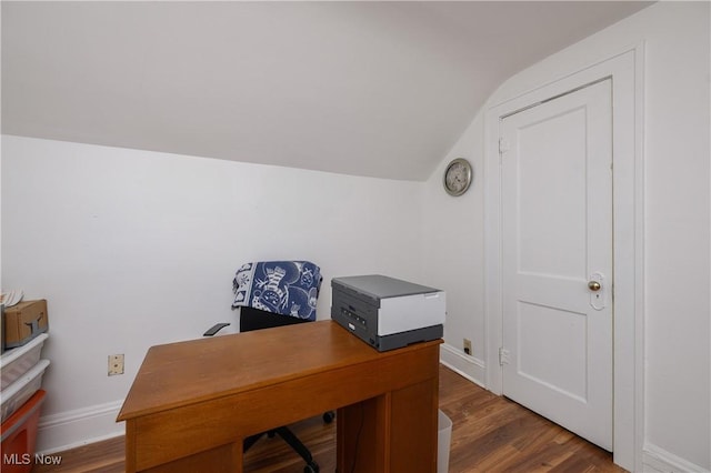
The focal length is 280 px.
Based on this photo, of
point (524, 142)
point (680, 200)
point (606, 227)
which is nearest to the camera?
point (680, 200)

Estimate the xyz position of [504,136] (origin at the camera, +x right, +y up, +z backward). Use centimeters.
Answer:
(111, 75, -208)

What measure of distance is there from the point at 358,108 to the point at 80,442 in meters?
2.67

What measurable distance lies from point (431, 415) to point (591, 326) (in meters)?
1.15

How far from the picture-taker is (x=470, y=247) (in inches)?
93.4

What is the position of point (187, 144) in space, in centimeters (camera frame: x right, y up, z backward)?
(-110, 60, -182)

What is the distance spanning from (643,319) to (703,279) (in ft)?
0.99

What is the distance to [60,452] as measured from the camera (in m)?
1.55

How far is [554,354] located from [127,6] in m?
2.97

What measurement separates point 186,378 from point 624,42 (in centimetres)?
257

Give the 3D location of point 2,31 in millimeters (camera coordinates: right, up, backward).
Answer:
(-1518, 882, -1199)

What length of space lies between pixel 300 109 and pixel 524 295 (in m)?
2.01

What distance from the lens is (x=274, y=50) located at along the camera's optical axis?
1510 millimetres

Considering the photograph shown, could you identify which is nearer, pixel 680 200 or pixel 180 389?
pixel 180 389

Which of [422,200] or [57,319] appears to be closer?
[57,319]

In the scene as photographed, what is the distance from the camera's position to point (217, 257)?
197 cm

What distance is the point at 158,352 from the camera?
3.68 feet

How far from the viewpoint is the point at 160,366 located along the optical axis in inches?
39.6

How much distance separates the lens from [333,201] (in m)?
2.42

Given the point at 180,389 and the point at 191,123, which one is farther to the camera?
the point at 191,123

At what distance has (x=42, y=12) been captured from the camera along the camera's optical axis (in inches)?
46.6

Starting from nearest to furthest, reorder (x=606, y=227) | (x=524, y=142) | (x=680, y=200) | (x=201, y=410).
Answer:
(x=201, y=410), (x=680, y=200), (x=606, y=227), (x=524, y=142)

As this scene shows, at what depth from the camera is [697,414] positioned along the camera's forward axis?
1.28 meters
